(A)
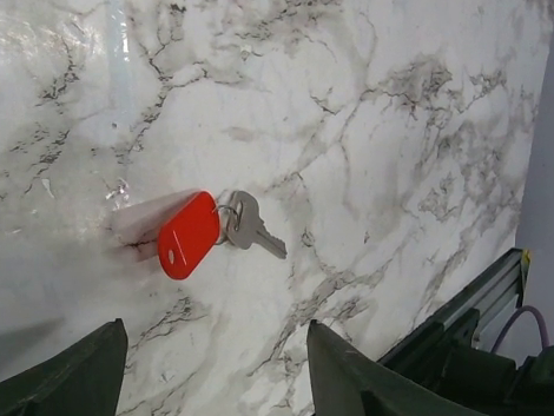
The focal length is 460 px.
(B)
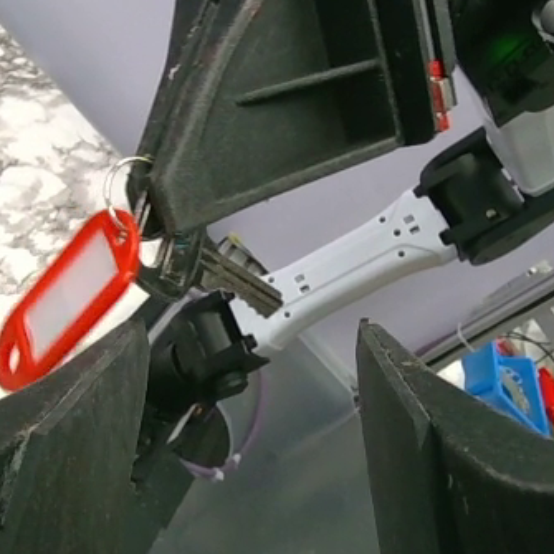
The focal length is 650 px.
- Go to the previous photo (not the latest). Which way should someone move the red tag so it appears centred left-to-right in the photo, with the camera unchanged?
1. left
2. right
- 2
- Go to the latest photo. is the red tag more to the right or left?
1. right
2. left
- 2
